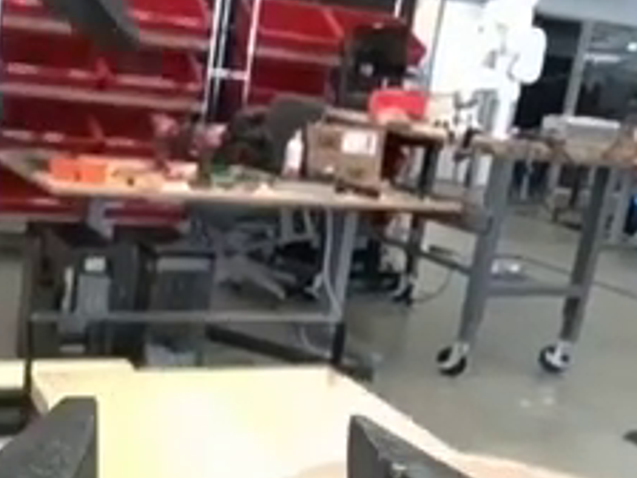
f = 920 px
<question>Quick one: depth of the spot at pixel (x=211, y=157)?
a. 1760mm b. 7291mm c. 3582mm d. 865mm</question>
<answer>c.</answer>
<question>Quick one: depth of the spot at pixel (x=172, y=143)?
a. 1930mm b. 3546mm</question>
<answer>b.</answer>
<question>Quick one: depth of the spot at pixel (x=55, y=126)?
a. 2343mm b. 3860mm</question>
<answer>b.</answer>
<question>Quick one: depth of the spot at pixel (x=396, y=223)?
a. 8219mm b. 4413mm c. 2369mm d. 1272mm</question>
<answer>b.</answer>
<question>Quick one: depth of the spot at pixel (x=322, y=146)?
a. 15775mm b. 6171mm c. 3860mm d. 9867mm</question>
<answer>c.</answer>
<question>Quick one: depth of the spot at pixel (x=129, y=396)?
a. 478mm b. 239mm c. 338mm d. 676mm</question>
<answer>a.</answer>
